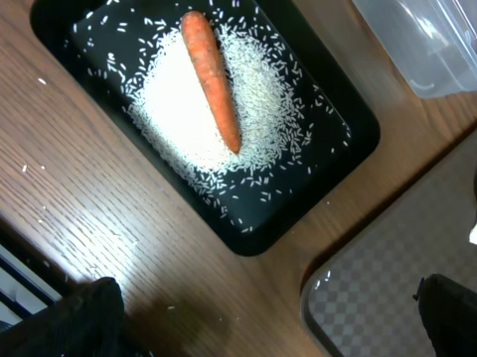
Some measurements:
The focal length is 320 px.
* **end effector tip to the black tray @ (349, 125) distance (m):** 0.28
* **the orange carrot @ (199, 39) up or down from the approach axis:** up
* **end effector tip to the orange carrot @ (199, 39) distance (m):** 0.25
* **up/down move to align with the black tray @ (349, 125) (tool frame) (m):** 0.03 down
